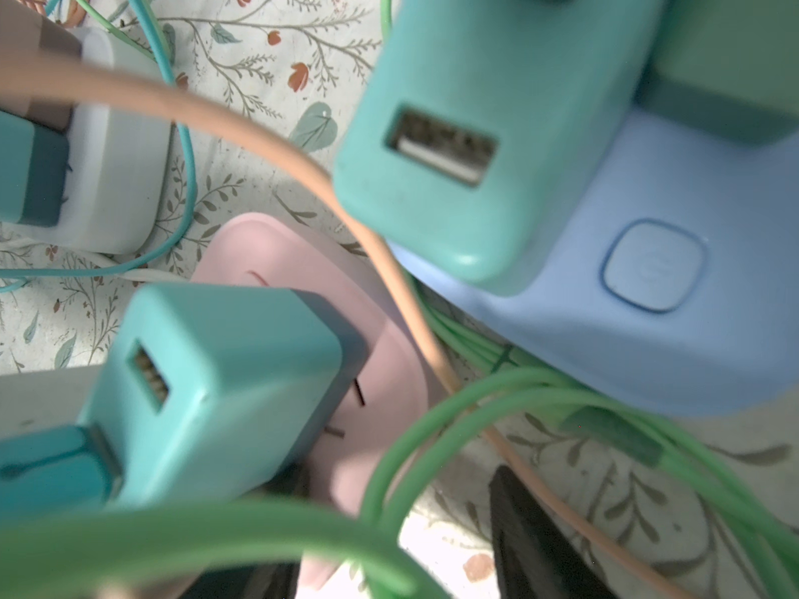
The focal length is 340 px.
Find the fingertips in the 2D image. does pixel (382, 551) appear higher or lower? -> Lower.
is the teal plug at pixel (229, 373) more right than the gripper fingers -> Nope.
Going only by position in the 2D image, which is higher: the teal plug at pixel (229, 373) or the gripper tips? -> The teal plug at pixel (229, 373).
